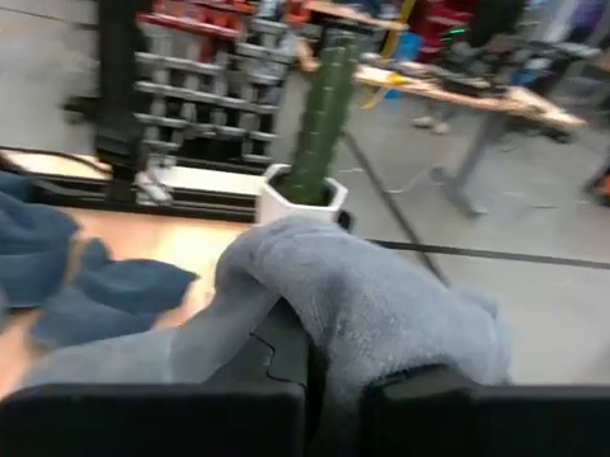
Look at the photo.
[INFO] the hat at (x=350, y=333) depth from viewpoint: 3.0 inches
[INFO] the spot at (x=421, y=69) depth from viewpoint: 111.4 inches
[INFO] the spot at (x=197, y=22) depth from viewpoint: 82.3 inches
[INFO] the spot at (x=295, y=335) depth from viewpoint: 2.9 inches
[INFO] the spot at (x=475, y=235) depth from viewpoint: 115.0 inches
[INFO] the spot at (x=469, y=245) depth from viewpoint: 109.7 inches
